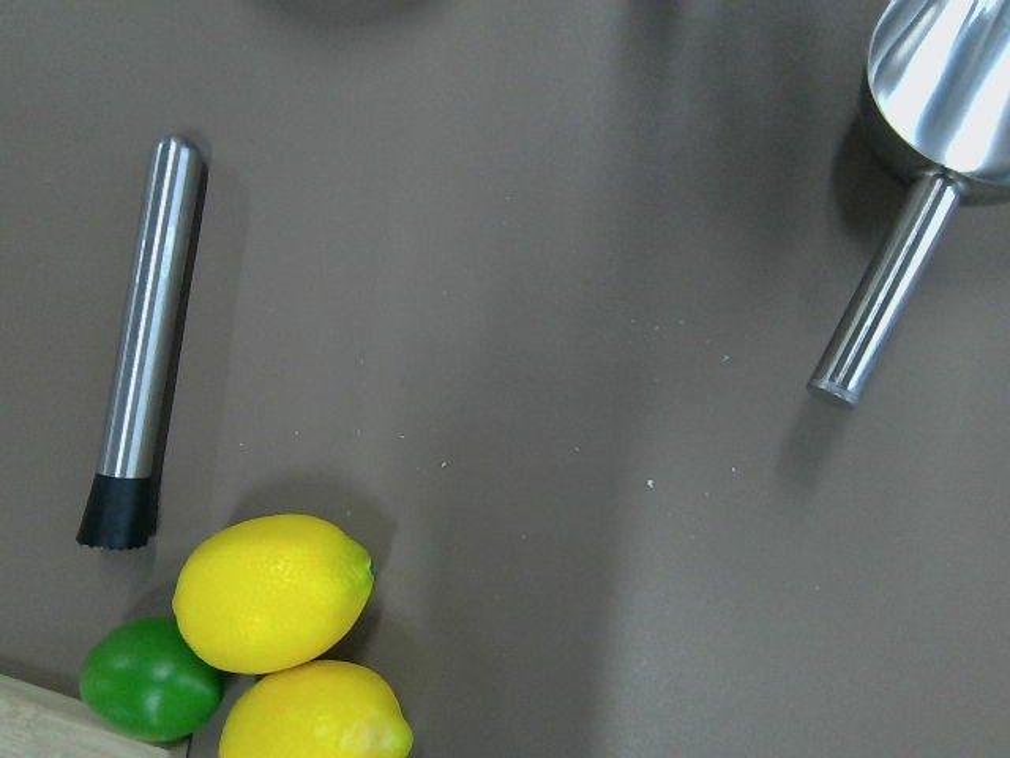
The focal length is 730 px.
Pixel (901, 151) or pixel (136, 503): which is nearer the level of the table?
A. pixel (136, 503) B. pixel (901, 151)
A
